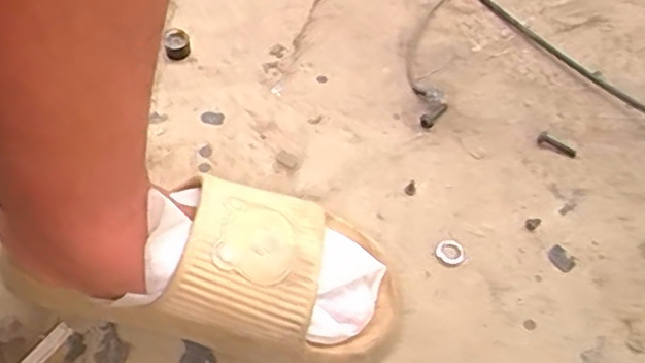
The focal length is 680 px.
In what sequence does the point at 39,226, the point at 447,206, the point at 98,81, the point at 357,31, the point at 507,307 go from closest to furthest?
the point at 98,81 → the point at 39,226 → the point at 507,307 → the point at 447,206 → the point at 357,31

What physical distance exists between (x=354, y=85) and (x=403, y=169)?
0.108 metres

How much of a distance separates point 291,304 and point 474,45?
35.8 cm

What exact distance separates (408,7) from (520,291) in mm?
329

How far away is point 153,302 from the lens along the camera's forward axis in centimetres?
43.8

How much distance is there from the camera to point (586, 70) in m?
0.643

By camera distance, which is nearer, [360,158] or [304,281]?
[304,281]

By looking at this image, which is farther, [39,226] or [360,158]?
[360,158]

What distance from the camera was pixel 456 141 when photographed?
0.598 m

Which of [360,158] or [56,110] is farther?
[360,158]

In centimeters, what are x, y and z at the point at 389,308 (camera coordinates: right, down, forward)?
(4.7, 8.8, 47.2)

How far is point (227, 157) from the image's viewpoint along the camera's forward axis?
1.895ft

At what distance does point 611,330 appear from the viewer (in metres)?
0.496

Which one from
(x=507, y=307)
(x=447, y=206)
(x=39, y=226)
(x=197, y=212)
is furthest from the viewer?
(x=447, y=206)

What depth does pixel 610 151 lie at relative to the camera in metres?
0.594

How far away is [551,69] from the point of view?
0.649 meters

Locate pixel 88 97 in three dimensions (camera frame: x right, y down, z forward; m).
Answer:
(-0.104, -0.037, 0.304)

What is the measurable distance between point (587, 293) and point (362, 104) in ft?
0.814

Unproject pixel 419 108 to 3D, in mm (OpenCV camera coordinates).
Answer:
(88, -65, 615)

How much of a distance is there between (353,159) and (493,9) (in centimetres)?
24.5

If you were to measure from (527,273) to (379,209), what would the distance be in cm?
12.3

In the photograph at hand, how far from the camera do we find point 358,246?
1.600ft

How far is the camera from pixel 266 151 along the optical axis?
581mm
